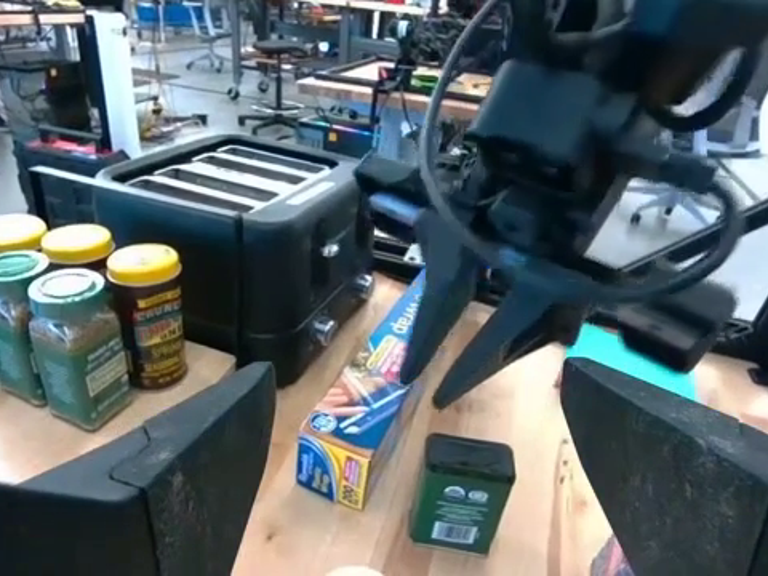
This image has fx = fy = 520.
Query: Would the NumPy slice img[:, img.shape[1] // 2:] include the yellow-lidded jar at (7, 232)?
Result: no
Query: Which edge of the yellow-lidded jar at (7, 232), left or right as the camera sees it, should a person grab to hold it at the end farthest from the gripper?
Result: left
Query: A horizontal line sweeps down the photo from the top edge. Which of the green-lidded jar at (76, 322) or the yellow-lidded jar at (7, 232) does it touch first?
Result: the yellow-lidded jar
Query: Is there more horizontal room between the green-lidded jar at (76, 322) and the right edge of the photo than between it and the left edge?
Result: yes
